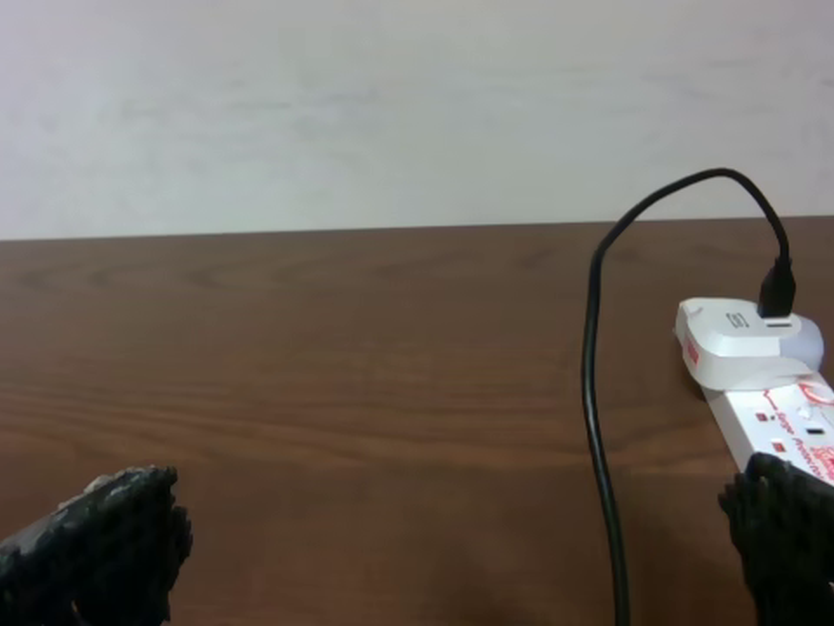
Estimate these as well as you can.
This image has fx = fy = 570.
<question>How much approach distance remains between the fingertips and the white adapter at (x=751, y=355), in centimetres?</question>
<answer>19.9</answer>
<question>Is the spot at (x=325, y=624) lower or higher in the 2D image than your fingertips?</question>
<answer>lower</answer>
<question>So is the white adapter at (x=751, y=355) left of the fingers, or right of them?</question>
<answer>right</answer>
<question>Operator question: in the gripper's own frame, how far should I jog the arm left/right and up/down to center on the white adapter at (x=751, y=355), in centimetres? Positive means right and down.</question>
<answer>[17.0, 7.9]</answer>
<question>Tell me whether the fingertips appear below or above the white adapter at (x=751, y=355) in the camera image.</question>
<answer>below</answer>
